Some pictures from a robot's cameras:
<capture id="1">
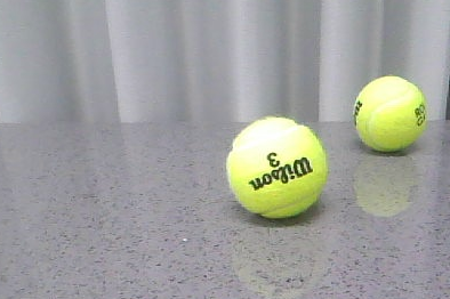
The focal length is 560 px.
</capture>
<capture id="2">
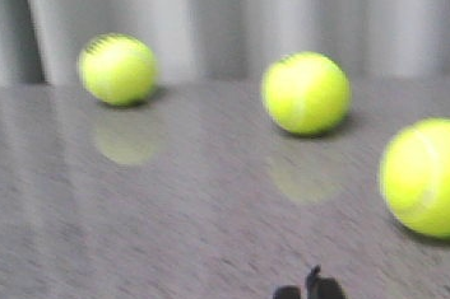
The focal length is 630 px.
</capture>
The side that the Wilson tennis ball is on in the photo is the left.
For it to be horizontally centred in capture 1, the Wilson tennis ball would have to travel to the left.
